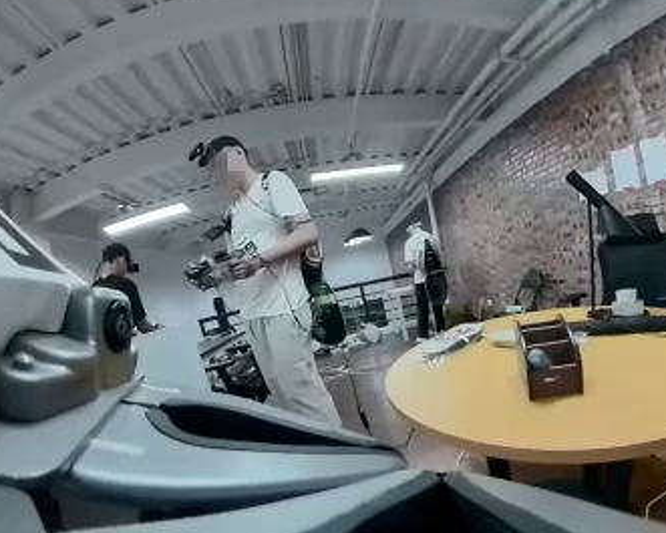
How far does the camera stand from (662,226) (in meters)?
1.209

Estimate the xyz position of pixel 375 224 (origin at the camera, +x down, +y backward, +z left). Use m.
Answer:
(-0.737, -5.304, -0.702)

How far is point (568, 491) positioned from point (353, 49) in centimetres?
350.5

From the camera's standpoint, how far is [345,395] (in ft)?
9.133

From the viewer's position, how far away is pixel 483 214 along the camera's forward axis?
3.612 m

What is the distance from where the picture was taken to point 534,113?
2.387 meters

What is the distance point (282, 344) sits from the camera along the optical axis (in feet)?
4.326

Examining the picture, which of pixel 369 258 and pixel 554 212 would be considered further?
pixel 369 258

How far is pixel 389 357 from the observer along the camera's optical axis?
142.99 inches

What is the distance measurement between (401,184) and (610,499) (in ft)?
17.085

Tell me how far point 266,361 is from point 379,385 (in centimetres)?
173.1

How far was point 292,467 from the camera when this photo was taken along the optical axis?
7.7 centimetres

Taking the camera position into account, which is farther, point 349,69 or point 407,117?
point 407,117

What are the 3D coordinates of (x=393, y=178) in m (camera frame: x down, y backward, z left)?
(-1.530, -5.159, -0.966)

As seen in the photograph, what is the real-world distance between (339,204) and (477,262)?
252.0 centimetres

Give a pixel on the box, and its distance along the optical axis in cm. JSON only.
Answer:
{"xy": [552, 357], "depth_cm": 44.3}

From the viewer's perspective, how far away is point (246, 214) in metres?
1.438

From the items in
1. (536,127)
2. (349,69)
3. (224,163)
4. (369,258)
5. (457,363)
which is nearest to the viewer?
(457,363)
